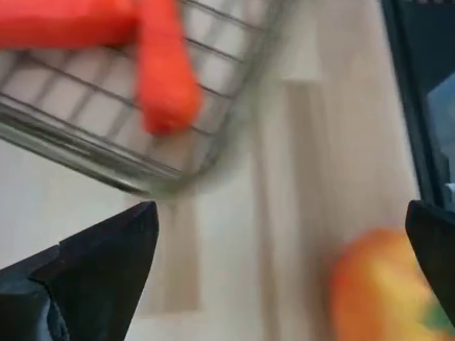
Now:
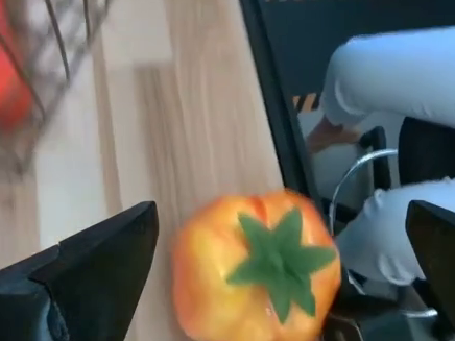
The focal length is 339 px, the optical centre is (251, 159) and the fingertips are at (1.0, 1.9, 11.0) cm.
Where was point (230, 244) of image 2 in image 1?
[414, 284]
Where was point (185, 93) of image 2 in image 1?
[331, 114]
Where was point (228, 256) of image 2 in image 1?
[414, 297]
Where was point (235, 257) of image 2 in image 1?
[421, 298]
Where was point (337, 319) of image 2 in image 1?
out of view
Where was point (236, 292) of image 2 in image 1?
[424, 334]
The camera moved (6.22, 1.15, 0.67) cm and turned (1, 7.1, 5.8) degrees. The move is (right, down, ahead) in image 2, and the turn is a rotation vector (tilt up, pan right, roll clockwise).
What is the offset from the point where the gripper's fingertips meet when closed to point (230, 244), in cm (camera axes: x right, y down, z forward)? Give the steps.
Same point in image 1: (414, 284)
Lens distortion: small
Corrected for the turn = (414, 284) rotated by (-1, -7.1, -5.8) degrees = (377, 270)
Disparity in x = 377 − 230 = 147 px
Pixels from centre = 377 − 251 = 126 px
Depth = (focal length × move right − pixels from centre × move ahead) ÷ disparity = (339 × 6.22 − 126 × 0.67) ÷ 147 = (2108.58 − 84.42) ÷ 147 = 2024.16 ÷ 147 = 13.8 cm
Right of the camera = (x − centre x) × depth ÷ focal length = (230 − 251) × 13.8 ÷ 339 = -0.9 cm
Down from the camera = (y − centre y) × depth ÷ focal length = (244 − 159) × 13.8 ÷ 339 = 3.5 cm
Offset = (right, down, depth) − fingertips = (-0.9, 3.5, 13.8) − (1.0, 1.9, 11.0) = (-1.9, 1.6, 2.8) cm
Between the fingers? no
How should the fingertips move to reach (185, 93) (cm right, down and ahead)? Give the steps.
Same point in image 1: (331, 114)
Lens distortion: small
Corrected for the turn = (331, 114) rotated by (-1, -7.1, -5.8) degrees = (283, 115)
Disparity in x = 283 − 185 = 98 px
Pixels from centre = 283 − 251 = 32 px
Depth = (focal length × move right − pixels from centre × move ahead) ÷ disparity = (339 × 6.22 − 32 × 0.67) ÷ 98 = (2108.58 − 21.44) ÷ 98 = 2087.14 ÷ 98 = 21.3 cm
Right of the camera = (x − centre x) × depth ÷ focal length = (185 − 251) × 21.3 ÷ 339 = -4.1 cm
Down from the camera = (y − centre y) × depth ÷ focal length = (93 − 159) × 21.3 ÷ 339 = -4.1 cm
Offset = (right, down, depth) − fingertips = (-4.1, -4.1, 21.3) − (1.0, 1.9, 11.0) = (-5.1, -6.0, 10.3) cm
Between the fingers? no
